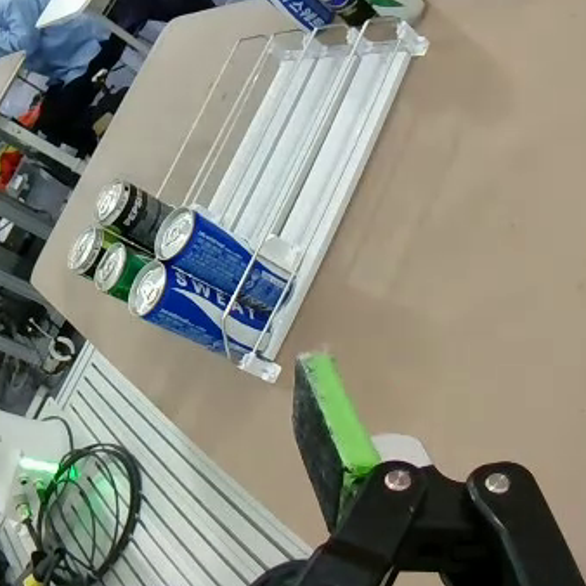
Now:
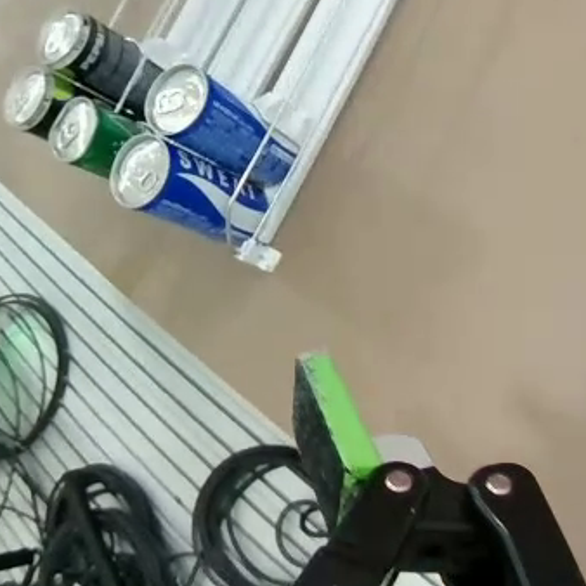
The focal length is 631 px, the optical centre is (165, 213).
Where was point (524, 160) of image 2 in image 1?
[469, 254]
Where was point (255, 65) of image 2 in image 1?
[269, 216]
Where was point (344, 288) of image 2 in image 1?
hidden
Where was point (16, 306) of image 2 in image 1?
[102, 454]
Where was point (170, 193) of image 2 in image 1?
[168, 304]
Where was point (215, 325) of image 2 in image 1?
[230, 432]
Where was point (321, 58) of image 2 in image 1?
[316, 203]
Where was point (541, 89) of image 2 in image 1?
[482, 191]
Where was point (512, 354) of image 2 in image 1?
[462, 423]
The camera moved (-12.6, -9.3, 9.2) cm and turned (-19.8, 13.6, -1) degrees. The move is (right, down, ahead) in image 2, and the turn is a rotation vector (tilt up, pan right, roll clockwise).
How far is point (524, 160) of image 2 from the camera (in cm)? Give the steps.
Match in image 1: (469, 254)
Lens distortion: too large to triangulate
Estimated depth ~ 39.4 cm
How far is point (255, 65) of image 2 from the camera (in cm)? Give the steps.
Match in image 1: (269, 216)
Lens distortion: small
Without the rotation = (269, 216) rotated by (19.8, -13.6, 1) degrees = (120, -10)
Shift in x = 120 - 255 = -135 px
Pixels from centre = 120 - 165 = -45 px
Depth = (focal length * move right - pixels from centre * move ahead) / shift = (631 * (-12.6) - (-45) * 9.2) / (-135) = (-7950.6 - (-414)) / (-135) = -7536.6 / (-135) = 55.8 cm
